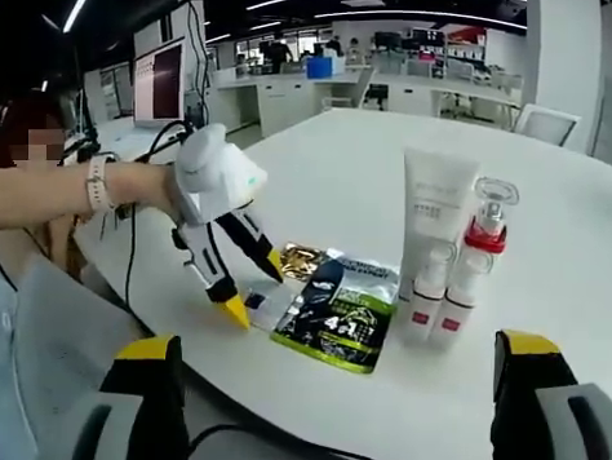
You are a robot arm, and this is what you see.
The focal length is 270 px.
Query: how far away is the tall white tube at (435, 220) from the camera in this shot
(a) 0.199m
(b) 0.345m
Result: a
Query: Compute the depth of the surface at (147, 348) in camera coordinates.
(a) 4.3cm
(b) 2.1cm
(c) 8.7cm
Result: c
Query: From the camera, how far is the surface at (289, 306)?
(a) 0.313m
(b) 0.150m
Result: a
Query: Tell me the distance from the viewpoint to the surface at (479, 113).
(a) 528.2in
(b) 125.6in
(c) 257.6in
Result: b
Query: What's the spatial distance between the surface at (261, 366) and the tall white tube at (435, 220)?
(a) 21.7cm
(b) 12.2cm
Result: a
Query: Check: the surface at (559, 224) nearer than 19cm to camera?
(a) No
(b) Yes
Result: a
